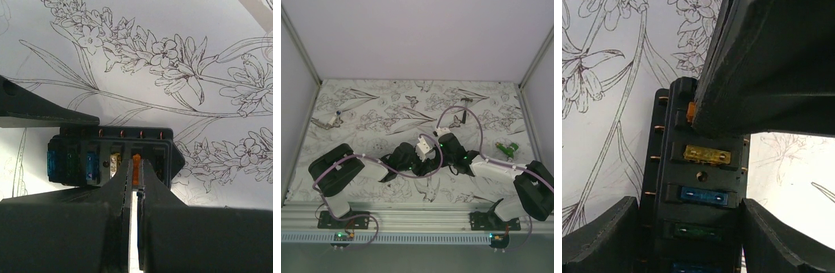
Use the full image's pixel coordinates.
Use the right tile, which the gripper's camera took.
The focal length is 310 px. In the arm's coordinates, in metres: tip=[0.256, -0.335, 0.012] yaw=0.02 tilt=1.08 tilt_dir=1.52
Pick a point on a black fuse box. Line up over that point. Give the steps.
Black fuse box: at (700, 213)
Where the gripper would land: (680, 204)
Gap right in the image ≈ 0.007 m
Gap up in the image ≈ -0.005 m
Image right, in the arm's axes = (cos(yaw), sin(yaw)) = (cos(0.02), sin(0.02)) = (1.000, 0.020)
Image up, in the arm's axes = (-sin(yaw), cos(yaw)) = (-0.020, 1.000)
Move = gap right × image right + gap up × image up = 0.007 × (1.000, 0.020) + (-0.005) × (-0.020, 1.000) = (0.007, -0.005) m
New position = tip + move = (0.256, -0.335) + (0.007, -0.005) = (0.263, -0.340) m
Length of the move = √(0.007² + (-0.005)²) = 0.009 m
Lined up to begin with (within 0.02 m)? 0.009 < 0.02, so yes
